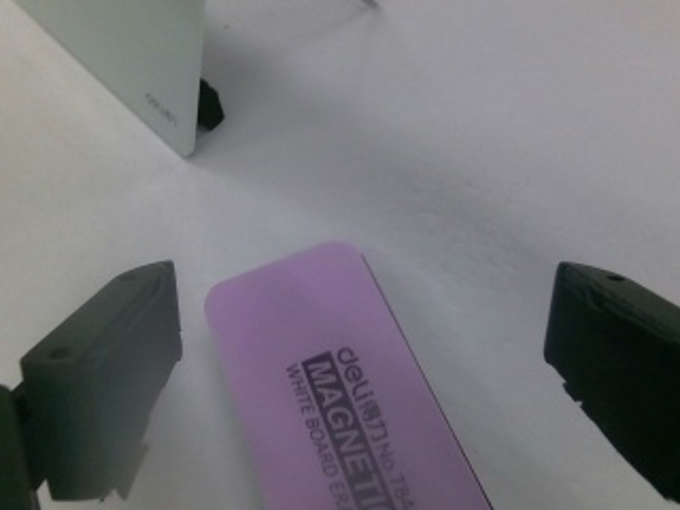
Prompt: From where this photo was taken, how far away is the eraser located at x=338, y=360? No need to be exact.
Response: 13 cm

Prompt: does the spot at pixel x=655, y=366 exceed 4 cm in distance from the camera
Response: Yes

Prompt: Compared with the spot at pixel x=574, y=423, is the spot at pixel x=60, y=489 closer to the camera?
Response: Yes

Prompt: Quick one: depth of the spot at pixel x=542, y=79? No need to be exact.
Response: 22 cm

